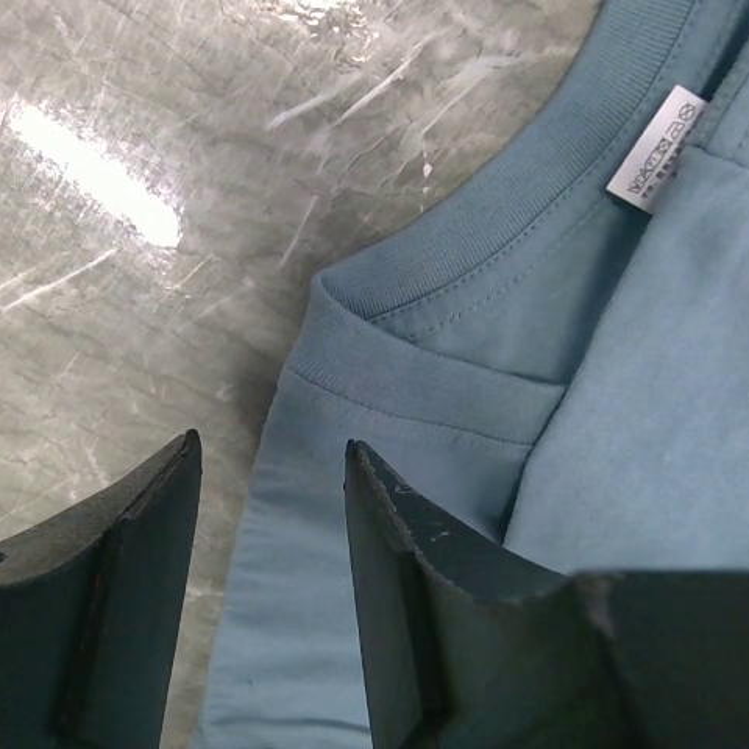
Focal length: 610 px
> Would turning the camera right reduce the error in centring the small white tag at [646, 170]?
yes
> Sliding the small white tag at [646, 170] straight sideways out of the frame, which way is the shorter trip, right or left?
right
